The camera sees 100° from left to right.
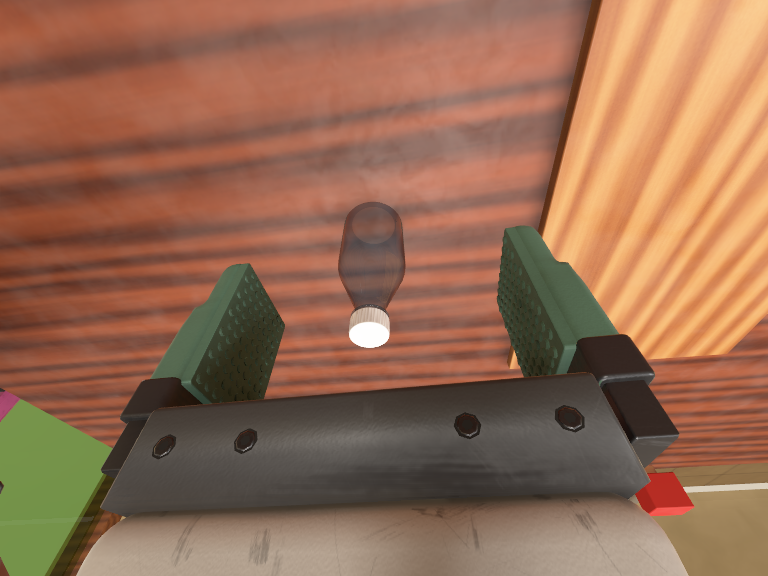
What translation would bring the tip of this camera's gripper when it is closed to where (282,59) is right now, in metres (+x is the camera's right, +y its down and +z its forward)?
(-0.081, -0.185, 0.132)

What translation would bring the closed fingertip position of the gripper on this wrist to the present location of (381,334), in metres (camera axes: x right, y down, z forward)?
(0.000, 0.038, 0.120)

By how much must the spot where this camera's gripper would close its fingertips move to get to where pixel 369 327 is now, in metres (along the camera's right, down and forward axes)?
(-0.009, 0.032, 0.114)

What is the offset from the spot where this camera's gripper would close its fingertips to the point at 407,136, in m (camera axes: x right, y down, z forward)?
(0.024, -0.141, 0.173)

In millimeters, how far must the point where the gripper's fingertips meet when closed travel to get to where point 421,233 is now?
257

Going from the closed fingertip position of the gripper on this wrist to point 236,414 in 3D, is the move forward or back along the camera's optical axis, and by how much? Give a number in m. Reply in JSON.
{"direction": "back", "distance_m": 0.063}

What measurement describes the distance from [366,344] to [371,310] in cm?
3.0

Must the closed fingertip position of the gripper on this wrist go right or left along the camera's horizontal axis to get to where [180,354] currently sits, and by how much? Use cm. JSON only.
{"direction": "left", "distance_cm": 5.7}

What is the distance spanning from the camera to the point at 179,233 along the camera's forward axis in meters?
0.376

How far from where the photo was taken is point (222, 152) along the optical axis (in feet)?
1.028

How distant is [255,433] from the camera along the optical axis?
6.5cm

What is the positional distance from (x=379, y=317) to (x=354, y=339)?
0.091 ft

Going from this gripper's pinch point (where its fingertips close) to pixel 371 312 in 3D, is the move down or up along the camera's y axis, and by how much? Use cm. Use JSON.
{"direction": "down", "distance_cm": 2.1}

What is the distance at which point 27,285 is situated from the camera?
431 millimetres

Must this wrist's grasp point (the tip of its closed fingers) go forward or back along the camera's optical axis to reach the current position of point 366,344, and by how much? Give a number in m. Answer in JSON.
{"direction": "forward", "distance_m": 0.129}

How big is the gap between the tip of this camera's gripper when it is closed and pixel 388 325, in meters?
0.126

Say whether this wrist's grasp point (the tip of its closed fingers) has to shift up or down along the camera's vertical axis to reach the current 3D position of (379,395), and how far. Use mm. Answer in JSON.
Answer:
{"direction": "down", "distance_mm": 24}

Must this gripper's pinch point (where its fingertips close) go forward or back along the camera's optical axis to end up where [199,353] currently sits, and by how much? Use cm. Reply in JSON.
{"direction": "back", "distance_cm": 3.8}

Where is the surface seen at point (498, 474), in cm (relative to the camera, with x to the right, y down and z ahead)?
(1.9, 3.0, 5.3)

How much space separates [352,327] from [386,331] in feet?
0.086
